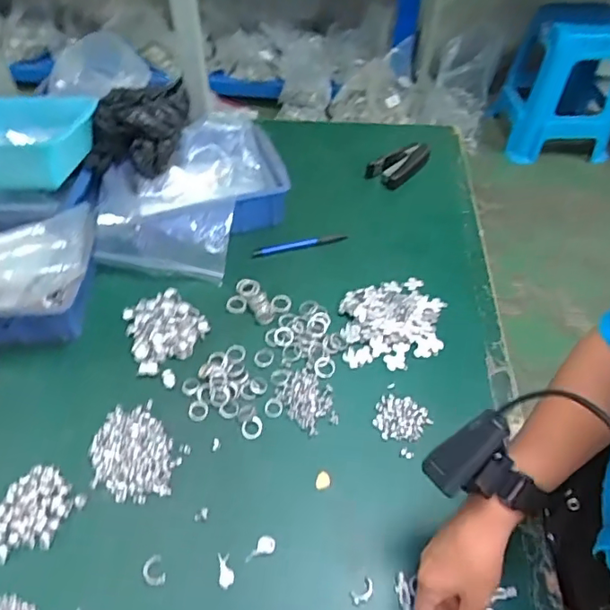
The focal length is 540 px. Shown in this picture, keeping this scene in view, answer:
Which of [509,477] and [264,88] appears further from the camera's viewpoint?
[264,88]

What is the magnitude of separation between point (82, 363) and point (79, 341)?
3.4cm

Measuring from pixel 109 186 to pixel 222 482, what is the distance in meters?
0.46

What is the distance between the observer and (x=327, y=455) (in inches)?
22.84

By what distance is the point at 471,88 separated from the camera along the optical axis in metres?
2.22

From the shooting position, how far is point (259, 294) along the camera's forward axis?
0.70 m

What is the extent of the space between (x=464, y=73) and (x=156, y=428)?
2.06 meters

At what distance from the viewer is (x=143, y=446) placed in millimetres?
569

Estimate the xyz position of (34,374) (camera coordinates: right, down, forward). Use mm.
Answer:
(-313, 80, 628)

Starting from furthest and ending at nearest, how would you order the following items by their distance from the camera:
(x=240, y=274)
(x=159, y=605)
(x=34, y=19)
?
(x=34, y=19)
(x=240, y=274)
(x=159, y=605)

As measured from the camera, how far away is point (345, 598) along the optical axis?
492mm

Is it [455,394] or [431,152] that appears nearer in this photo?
[455,394]

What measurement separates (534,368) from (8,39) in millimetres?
2308

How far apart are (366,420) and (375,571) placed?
0.16 metres

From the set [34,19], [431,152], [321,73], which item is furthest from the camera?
[321,73]

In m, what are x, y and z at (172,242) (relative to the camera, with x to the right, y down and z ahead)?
(-0.175, -0.082, 0.717)

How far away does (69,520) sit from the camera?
0.53 m

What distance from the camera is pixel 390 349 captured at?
2.172 feet

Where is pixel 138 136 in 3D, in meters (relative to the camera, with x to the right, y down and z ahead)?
(-0.234, -0.236, 0.763)

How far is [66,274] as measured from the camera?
25.37 inches

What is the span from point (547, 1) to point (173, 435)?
8.379ft

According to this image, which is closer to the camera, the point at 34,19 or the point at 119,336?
the point at 119,336

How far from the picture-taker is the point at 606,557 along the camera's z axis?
40.2cm
